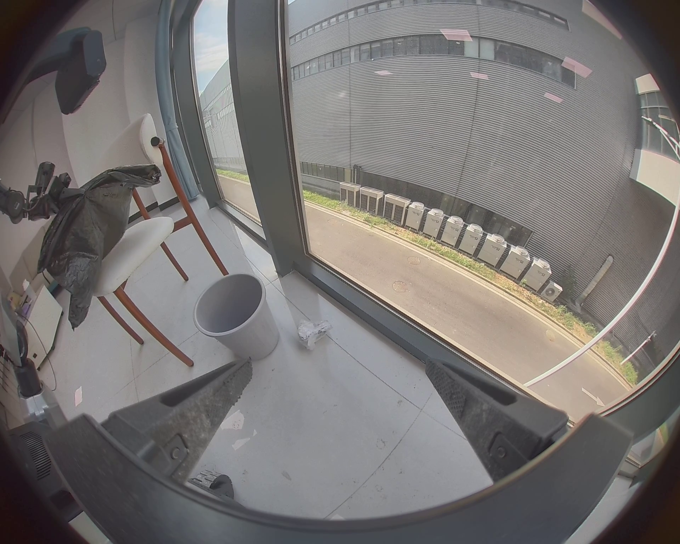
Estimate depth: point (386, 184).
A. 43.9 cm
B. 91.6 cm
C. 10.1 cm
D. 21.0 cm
A.
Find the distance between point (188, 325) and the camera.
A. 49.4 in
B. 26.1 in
B.
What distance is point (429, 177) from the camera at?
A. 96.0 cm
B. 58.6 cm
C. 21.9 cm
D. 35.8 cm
D.
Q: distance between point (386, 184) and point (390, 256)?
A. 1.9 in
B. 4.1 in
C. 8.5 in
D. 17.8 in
C.
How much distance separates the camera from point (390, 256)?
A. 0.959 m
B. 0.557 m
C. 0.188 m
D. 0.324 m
B.
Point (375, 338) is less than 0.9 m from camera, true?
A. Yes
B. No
A.
